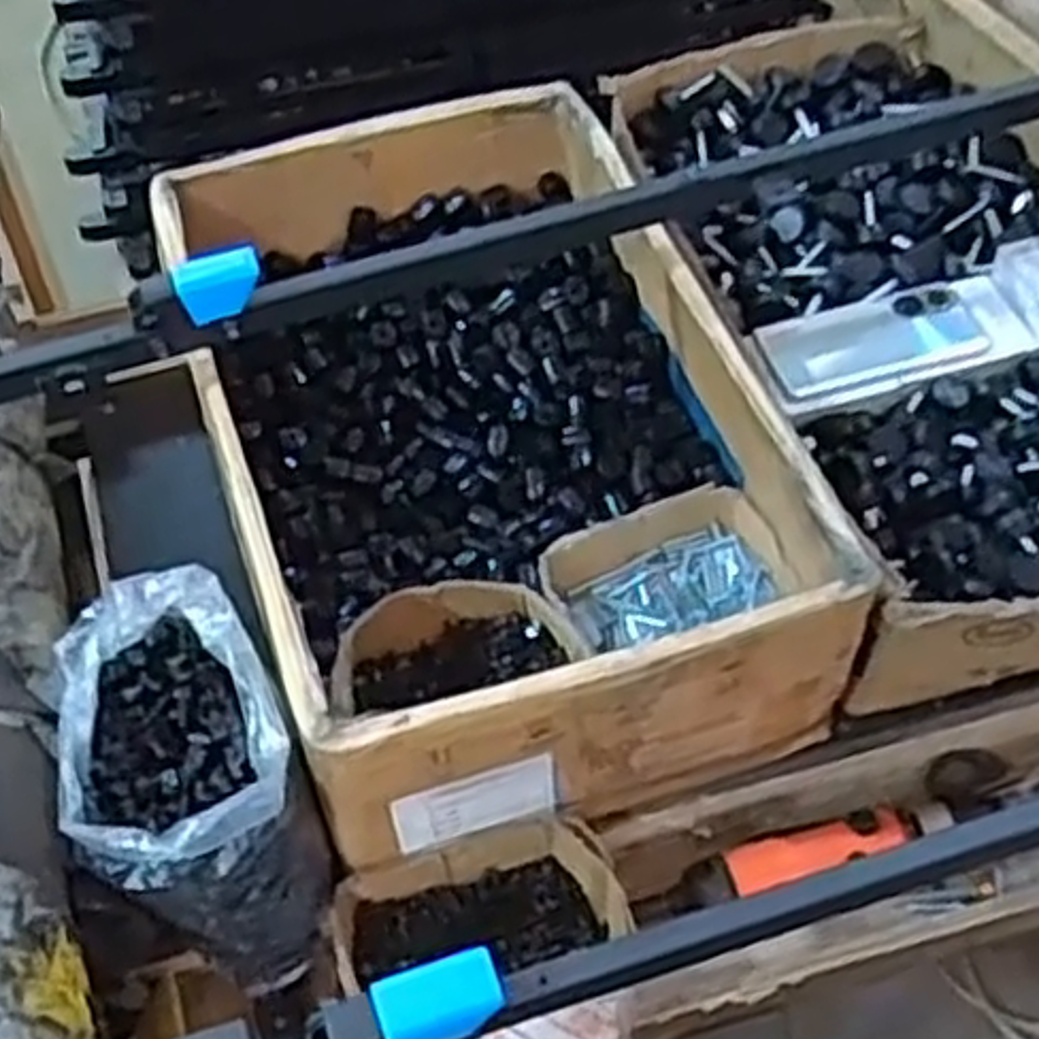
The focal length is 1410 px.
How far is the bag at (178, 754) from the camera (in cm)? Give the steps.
Edge pixels: (122, 577), (265, 997)
Real size ~ 27.1 cm
Apparent size = sqrt((265 - 122)**2 + (997 - 577)**2) = 444 px
Depth = focal length * real size / apparent size = 1410 * 27.1 / 444 = 86.1 cm
